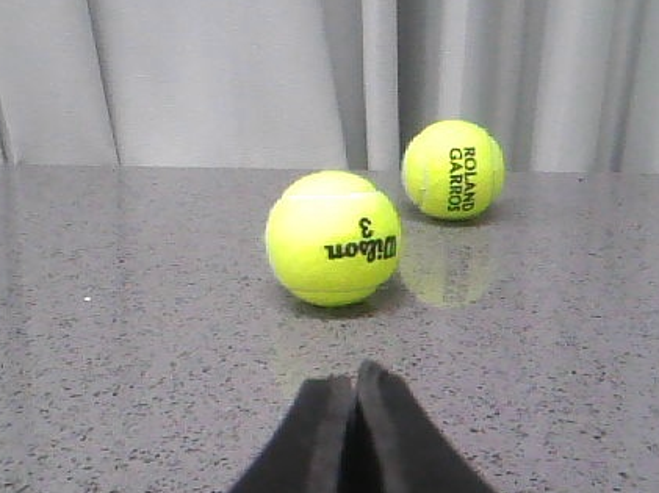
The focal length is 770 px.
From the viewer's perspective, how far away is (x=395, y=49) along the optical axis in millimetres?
620

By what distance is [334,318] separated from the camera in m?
0.380

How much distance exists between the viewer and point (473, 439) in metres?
0.281

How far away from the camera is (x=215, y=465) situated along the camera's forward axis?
0.271 metres

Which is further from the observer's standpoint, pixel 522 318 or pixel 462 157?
pixel 462 157

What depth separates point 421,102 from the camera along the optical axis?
0.645m

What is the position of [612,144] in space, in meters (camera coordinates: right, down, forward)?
(0.240, -0.086, 0.647)

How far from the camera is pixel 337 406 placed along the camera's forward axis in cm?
10.6

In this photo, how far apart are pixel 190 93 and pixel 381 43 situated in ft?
0.534

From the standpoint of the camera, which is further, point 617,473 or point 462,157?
point 462,157

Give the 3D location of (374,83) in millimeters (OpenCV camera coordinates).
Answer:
(37, -133, 628)

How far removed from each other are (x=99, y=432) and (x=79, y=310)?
0.118 metres

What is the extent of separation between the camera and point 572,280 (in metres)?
0.420

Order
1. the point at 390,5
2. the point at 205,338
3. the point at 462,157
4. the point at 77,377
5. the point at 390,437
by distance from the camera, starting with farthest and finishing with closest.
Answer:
the point at 390,5, the point at 462,157, the point at 205,338, the point at 77,377, the point at 390,437

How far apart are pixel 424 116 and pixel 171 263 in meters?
0.289

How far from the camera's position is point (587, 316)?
0.377 meters

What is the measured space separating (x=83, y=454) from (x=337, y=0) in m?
0.443

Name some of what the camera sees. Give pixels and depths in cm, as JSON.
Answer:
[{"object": "Wilson ball", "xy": [332, 237], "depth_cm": 35.7}]
